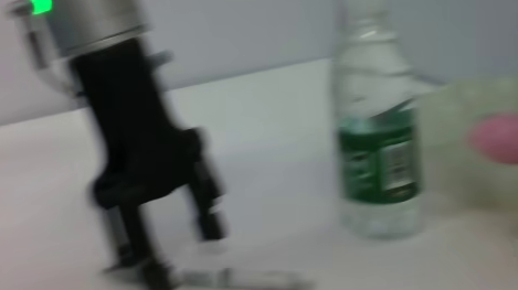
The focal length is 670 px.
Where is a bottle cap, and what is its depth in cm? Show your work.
Location: (365, 1)
Edges: (343, 3), (385, 0)
Size in the image = √((385 − 343)² + (3 − 0)²) = 42 px
Actual size ≈ 2.8 cm
Depth = focal length × actual size / size in the image = 670 × 2.8 / 42 = 44.7 cm
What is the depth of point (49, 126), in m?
0.810
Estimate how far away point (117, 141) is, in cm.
39.4
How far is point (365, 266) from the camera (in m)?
0.443
